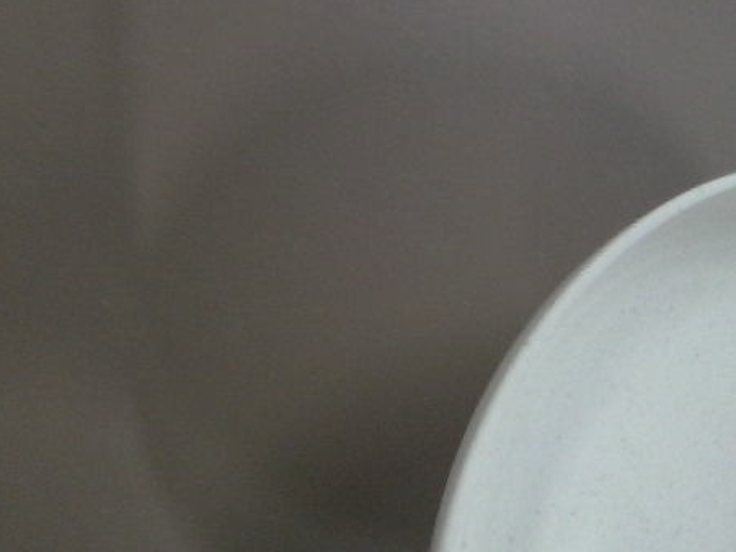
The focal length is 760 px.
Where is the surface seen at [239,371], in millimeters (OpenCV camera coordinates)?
(-38, 28, 224)

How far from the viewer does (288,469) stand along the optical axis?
0.753ft

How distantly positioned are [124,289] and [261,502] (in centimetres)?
7.4

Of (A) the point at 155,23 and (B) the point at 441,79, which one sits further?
(B) the point at 441,79

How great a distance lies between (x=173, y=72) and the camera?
0.693 feet

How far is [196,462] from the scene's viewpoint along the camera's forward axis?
0.728 ft

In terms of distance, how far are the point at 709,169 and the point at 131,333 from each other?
0.200 metres

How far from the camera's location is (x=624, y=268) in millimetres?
181

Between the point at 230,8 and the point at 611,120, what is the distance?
0.129 meters

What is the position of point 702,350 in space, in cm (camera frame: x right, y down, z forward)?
(8.8, 1.9, 19.9)

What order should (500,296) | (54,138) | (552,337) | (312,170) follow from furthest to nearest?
(500,296), (312,170), (54,138), (552,337)

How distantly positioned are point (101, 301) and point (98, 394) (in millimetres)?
26

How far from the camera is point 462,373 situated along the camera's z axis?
24.4 cm

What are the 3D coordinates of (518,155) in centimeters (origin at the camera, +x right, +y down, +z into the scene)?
(4.9, -3.9, 24.4)

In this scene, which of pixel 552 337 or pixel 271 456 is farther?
pixel 271 456

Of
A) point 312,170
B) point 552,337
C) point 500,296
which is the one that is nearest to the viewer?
point 552,337

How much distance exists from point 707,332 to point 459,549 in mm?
87

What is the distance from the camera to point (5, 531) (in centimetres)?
20.9

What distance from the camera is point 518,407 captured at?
0.591ft

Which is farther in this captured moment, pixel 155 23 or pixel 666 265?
pixel 155 23

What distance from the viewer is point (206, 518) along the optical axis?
224 millimetres

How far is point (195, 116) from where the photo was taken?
0.703ft

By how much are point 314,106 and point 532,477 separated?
12.0 cm
